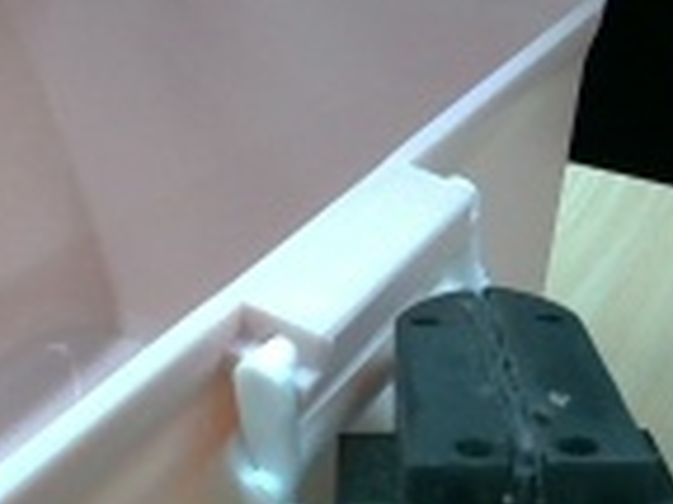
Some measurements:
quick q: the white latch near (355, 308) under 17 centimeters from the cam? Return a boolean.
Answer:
true
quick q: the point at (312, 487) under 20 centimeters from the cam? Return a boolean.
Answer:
true
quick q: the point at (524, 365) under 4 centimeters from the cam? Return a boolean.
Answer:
false
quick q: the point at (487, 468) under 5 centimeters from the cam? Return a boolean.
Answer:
false
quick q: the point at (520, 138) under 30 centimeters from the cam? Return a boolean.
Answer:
true
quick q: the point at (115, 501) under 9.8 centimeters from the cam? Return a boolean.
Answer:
true
